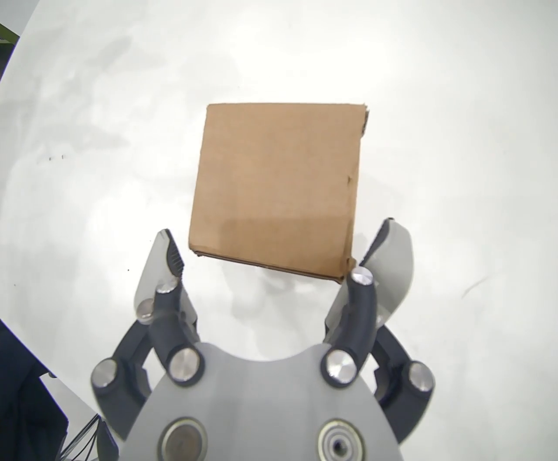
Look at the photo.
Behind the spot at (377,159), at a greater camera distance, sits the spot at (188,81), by 0.036 m.
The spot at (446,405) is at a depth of 0.151 m.
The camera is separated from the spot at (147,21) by 0.219 m.
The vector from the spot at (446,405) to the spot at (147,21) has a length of 0.479 m.
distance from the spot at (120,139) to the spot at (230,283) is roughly 0.194 m
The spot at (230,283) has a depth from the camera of 0.191 m.
